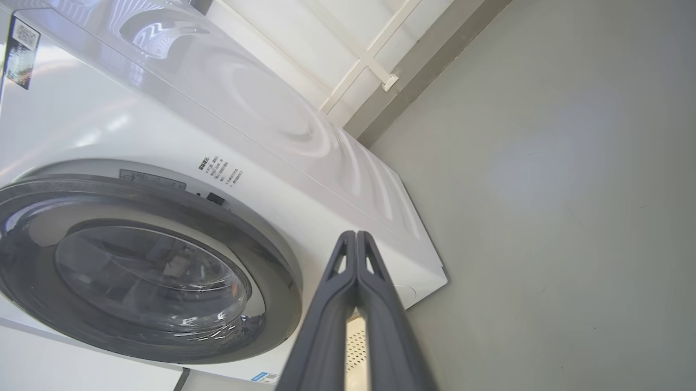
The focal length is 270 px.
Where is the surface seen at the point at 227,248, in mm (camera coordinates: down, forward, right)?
(69, 328, -149)

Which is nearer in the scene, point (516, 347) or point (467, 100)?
point (516, 347)

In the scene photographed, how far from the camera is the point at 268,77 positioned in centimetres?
53.9

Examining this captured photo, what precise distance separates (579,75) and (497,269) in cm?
42.7

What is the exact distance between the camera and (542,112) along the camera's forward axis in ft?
1.765

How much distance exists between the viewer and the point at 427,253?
0.497 meters

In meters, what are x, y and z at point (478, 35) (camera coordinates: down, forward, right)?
(-0.524, 0.851, 0.436)

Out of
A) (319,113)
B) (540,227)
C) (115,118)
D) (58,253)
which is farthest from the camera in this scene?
(319,113)

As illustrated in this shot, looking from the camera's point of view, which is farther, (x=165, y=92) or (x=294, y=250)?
(x=294, y=250)

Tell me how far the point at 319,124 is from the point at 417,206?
329mm

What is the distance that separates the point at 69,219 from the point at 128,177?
0.327ft

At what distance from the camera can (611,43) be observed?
0.483 metres

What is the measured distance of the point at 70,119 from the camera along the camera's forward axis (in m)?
0.260

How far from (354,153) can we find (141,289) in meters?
0.496

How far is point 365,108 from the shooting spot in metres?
1.067

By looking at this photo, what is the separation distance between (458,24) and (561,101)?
50.9cm

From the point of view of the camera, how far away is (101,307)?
447 mm

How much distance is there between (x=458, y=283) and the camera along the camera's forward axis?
500mm

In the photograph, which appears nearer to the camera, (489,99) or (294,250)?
(294,250)

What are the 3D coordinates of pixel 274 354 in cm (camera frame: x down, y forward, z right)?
(35.9, 58.2, -16.2)

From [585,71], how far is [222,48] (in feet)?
2.313

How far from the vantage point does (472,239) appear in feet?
1.718

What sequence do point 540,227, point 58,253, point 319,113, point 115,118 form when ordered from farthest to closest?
1. point 319,113
2. point 540,227
3. point 58,253
4. point 115,118
